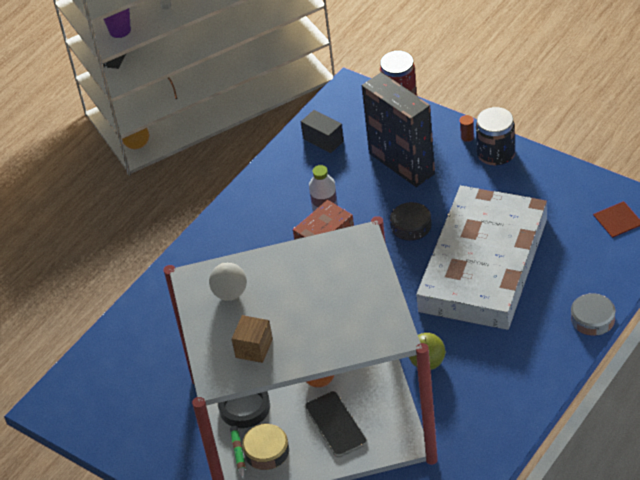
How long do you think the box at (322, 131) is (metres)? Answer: It measures roughly 0.10 m.
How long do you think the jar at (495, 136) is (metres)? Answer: Roughly 0.12 m at its longest.
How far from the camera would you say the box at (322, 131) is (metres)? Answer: Estimated at 3.59 m.
